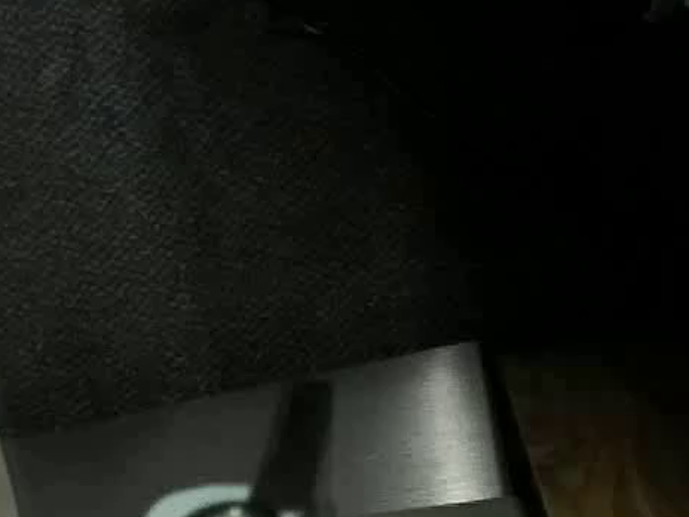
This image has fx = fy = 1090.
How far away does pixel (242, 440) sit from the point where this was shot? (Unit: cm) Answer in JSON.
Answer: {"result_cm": 84}
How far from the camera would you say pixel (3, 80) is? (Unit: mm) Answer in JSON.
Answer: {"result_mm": 1218}
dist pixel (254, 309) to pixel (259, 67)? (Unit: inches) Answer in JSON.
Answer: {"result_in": 10}
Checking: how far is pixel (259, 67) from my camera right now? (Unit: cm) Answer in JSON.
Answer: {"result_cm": 119}
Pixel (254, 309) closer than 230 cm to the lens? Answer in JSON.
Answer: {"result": true}
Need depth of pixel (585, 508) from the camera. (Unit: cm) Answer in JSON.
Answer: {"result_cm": 48}
